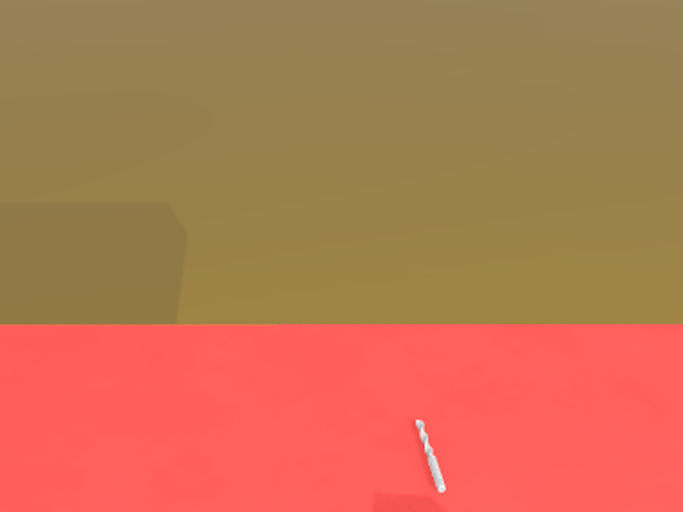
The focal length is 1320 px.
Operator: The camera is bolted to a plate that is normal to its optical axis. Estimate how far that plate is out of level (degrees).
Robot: 59 deg.
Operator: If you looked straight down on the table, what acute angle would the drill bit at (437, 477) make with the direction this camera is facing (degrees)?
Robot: 9 deg.
